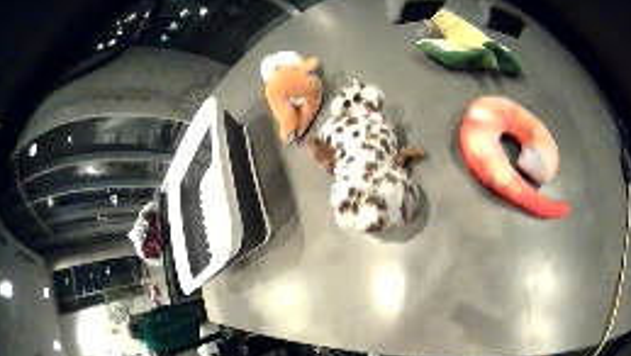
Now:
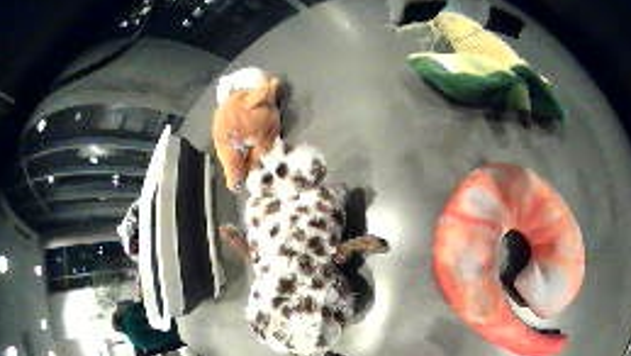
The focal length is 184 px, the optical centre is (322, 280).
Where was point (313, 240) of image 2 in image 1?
[383, 140]
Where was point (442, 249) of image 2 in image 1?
[466, 143]
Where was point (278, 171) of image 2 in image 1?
[355, 99]
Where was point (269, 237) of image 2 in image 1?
[351, 138]
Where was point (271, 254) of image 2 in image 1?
[355, 149]
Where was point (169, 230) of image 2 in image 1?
[228, 172]
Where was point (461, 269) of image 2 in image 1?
[481, 150]
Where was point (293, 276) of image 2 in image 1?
[375, 162]
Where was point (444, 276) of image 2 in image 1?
[473, 159]
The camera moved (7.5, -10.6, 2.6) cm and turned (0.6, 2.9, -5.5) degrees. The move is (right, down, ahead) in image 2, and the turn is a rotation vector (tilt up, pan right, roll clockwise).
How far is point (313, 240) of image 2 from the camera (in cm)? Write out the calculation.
Same point in image 1: (383, 140)
Lens distortion: too large to triangulate
Estimated depth ≈ 13.6 cm
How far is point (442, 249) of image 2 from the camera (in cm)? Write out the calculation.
Same point in image 1: (466, 143)
Lens distortion: too large to triangulate
Estimated depth ≈ 11.1 cm
